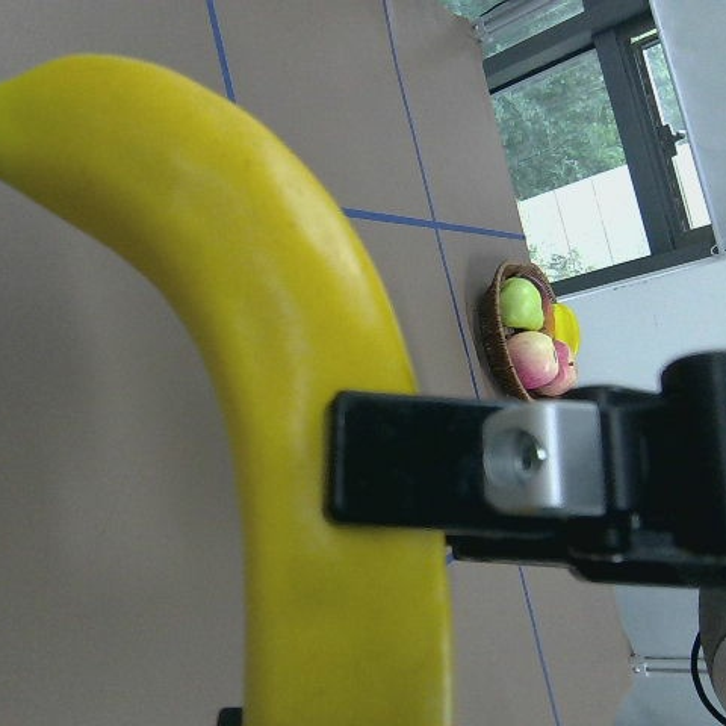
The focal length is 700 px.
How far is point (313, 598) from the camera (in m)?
0.120
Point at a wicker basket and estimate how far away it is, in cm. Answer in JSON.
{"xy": [493, 331], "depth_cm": 97.6}
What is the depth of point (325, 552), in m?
0.121
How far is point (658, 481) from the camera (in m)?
0.104
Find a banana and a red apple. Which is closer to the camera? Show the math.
Banana: at (133, 152), depth ≈ 13.3 cm
Red apple: at (534, 359), depth ≈ 96.4 cm
Comparison: 13.3 < 96.4
Closer: banana
